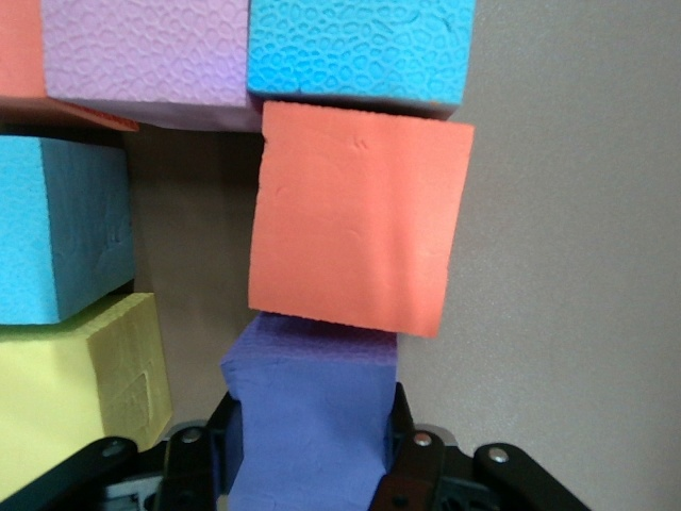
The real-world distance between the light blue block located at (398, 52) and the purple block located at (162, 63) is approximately 0.064 metres.
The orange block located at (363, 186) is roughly 0.056 metres across.
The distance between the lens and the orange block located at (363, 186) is 0.114 metres.
